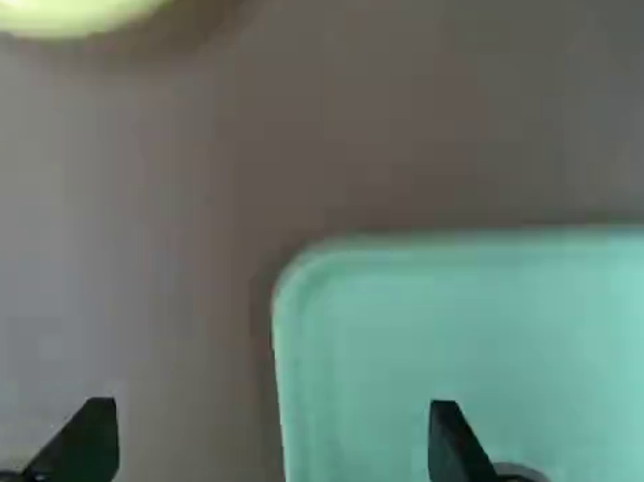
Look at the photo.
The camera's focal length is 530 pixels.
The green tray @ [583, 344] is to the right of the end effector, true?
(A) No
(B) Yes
B
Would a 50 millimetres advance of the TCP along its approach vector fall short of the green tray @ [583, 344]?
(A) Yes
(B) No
A
